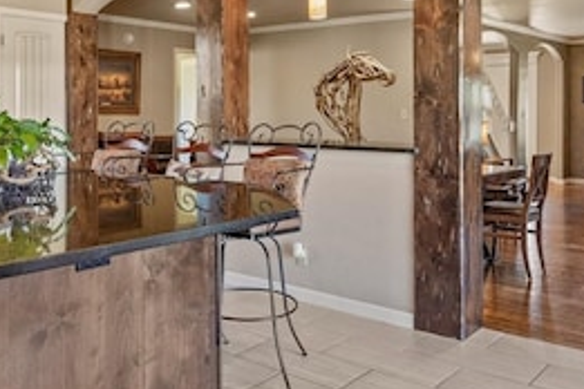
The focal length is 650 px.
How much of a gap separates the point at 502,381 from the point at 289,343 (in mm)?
1043

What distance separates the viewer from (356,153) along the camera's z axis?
4097 millimetres

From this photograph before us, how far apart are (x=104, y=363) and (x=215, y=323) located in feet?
1.51

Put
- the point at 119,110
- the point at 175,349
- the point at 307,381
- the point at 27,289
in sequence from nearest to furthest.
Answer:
the point at 27,289 < the point at 175,349 < the point at 307,381 < the point at 119,110

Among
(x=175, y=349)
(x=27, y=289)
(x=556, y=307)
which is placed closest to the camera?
(x=27, y=289)

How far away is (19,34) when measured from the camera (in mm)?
5088

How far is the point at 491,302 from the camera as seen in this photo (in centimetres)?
451

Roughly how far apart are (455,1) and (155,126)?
656 centimetres

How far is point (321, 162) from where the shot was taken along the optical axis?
4253mm

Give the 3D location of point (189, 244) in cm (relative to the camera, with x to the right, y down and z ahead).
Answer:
(-33, 15, 204)

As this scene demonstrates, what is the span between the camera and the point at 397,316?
4019mm

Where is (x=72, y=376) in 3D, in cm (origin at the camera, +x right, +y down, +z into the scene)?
(-59, 47, 172)

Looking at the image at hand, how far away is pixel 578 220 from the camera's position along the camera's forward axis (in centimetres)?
821

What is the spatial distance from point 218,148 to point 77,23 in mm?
2198

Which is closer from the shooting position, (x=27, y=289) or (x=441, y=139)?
(x=27, y=289)

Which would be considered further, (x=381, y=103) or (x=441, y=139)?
(x=381, y=103)

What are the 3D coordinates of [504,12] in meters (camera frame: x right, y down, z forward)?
(2.77, -2.47, 8.81)

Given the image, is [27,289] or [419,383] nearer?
[27,289]

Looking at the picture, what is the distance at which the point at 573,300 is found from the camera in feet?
15.2

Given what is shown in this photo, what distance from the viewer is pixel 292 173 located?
3090 millimetres

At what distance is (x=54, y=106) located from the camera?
541 centimetres

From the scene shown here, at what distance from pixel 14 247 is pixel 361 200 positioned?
2815 mm

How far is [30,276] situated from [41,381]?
275 mm
